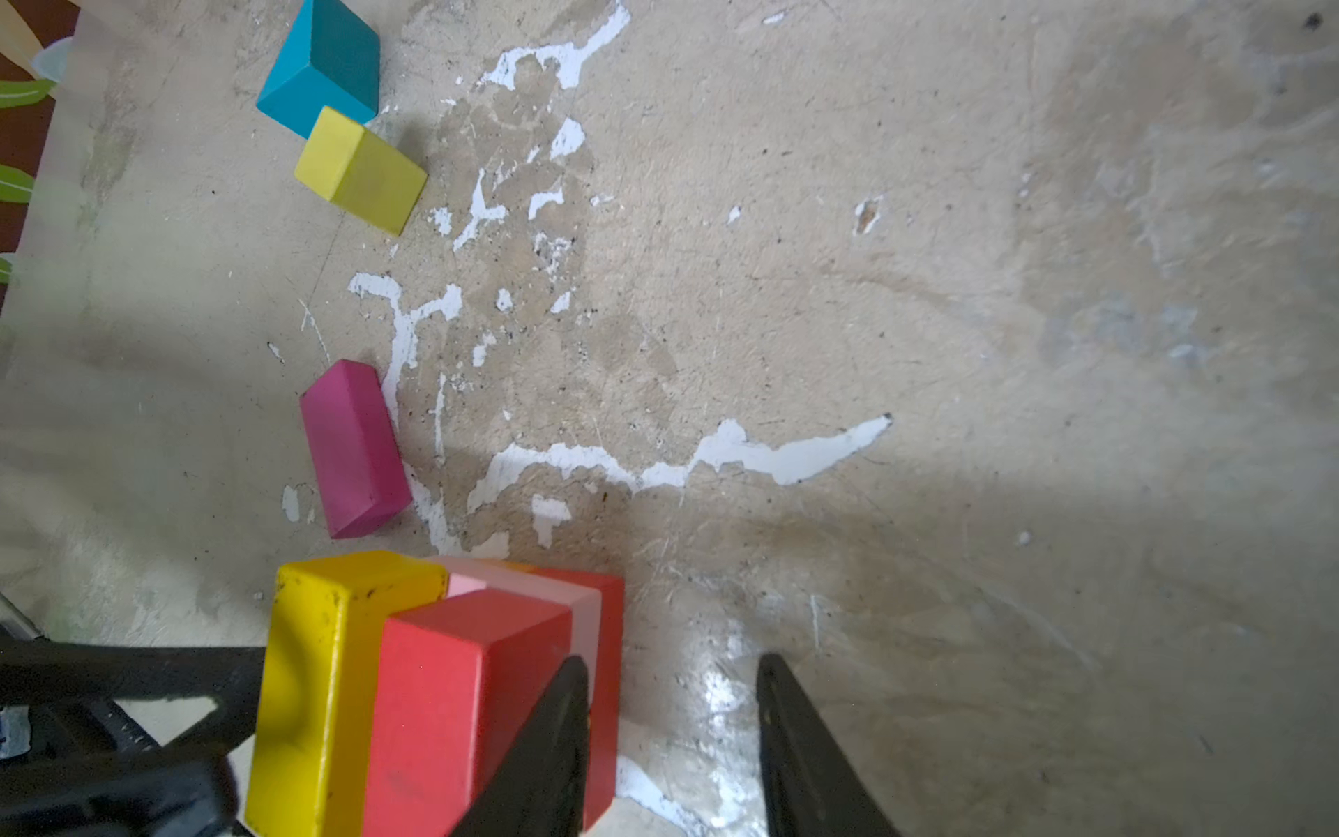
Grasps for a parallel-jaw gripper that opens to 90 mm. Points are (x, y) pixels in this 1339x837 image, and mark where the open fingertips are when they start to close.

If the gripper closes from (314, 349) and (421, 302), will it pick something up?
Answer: No

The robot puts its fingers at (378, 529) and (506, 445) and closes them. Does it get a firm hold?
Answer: No

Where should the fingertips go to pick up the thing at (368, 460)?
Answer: [[306, 485], [417, 354]]

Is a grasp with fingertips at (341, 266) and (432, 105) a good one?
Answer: Yes

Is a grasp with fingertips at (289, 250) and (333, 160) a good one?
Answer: No

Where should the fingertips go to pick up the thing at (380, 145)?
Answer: [[358, 236], [407, 136]]

